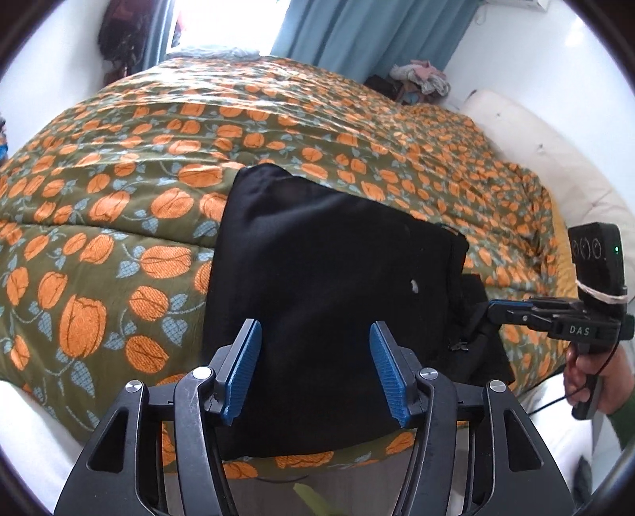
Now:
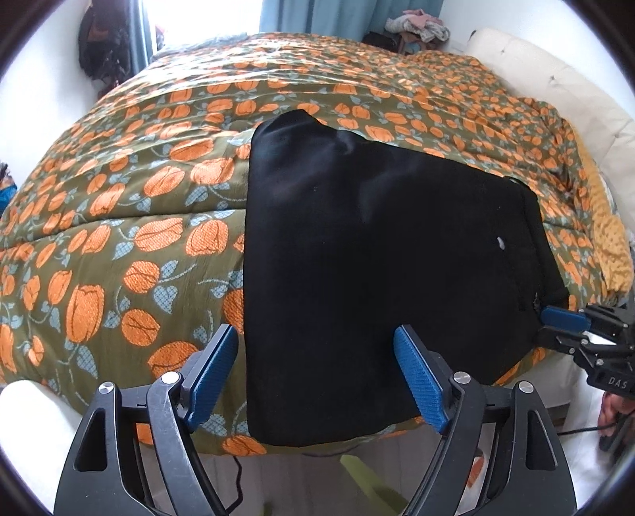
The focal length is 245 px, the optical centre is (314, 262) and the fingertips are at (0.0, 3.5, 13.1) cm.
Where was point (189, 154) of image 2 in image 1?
[198, 180]
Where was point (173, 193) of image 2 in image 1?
[182, 221]
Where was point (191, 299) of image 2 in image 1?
[200, 335]
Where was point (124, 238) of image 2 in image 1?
[128, 256]
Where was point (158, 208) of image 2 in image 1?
[164, 232]
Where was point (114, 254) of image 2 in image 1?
[117, 272]
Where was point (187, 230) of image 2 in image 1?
[195, 263]
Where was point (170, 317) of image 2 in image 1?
[180, 350]
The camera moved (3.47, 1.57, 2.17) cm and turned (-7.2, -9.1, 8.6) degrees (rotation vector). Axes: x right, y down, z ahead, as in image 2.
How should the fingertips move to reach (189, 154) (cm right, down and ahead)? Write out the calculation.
In image 1: (198, 180)
Lens distortion: too large to triangulate
Estimated depth ≈ 23.7 cm
Right of the camera ≈ -14.5 cm
Down from the camera ≈ -12.5 cm
From the fingertips = (right, down, depth) - fingertips = (-14.5, -12.5, 23.7) - (0.0, 3.5, 13.1) = (-14.5, -16.0, 10.6) cm
Would closing now pinch that exact spot? no
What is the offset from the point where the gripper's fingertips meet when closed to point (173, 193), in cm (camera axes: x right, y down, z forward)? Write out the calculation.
In image 1: (182, 221)
Lens distortion: too large to triangulate
Estimated depth ≈ 19.8 cm
Right of the camera ≈ -13.3 cm
Down from the camera ≈ -6.5 cm
From the fingertips = (right, down, depth) - fingertips = (-13.3, -6.5, 19.8) - (0.0, 3.5, 13.1) = (-13.3, -10.0, 6.7) cm
Would closing now pinch that exact spot? no
